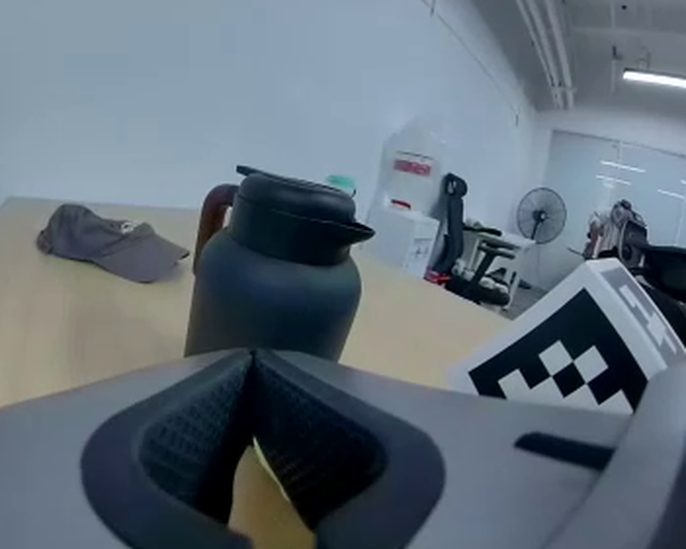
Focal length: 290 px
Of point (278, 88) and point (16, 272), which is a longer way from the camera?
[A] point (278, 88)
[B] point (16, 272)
A

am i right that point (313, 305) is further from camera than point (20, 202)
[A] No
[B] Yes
A

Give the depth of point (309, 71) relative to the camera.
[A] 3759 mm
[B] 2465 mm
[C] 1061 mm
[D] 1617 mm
C

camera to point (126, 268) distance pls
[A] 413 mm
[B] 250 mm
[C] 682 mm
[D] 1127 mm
A

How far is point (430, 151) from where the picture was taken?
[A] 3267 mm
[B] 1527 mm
B

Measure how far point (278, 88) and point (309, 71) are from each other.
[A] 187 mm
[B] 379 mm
A

